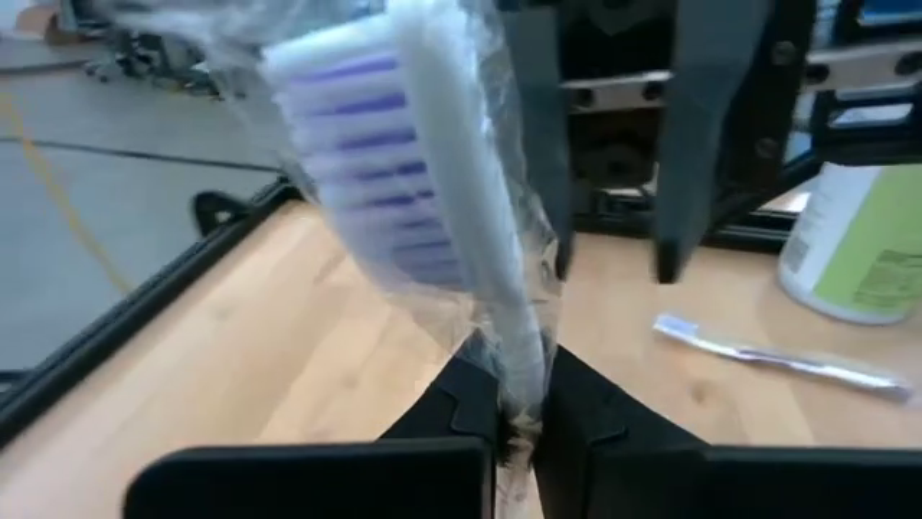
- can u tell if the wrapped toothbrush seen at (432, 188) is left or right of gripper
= left
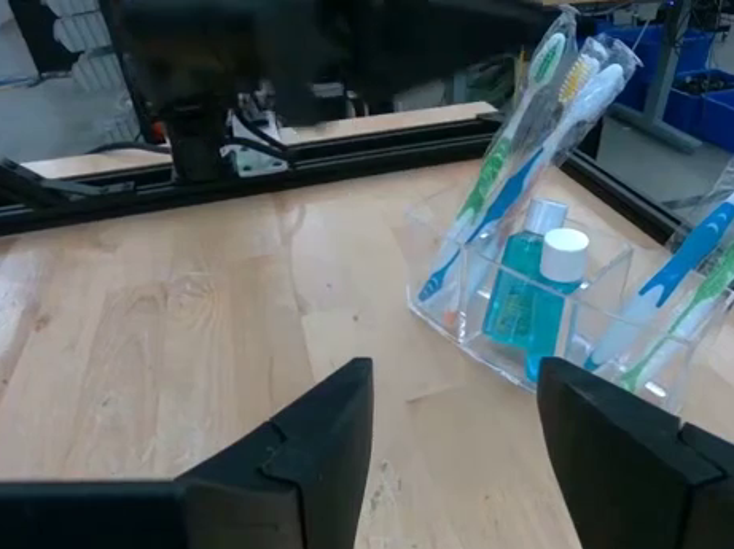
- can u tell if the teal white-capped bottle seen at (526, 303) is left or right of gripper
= right
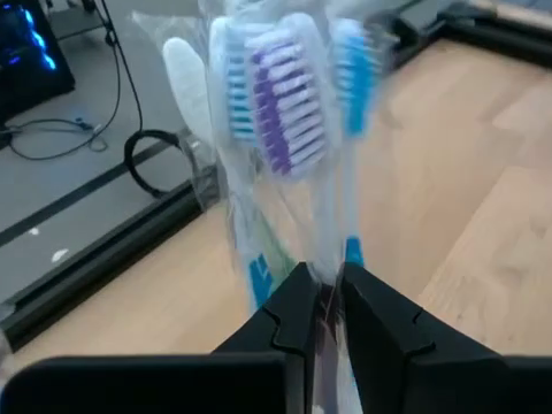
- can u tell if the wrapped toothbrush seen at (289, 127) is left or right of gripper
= left
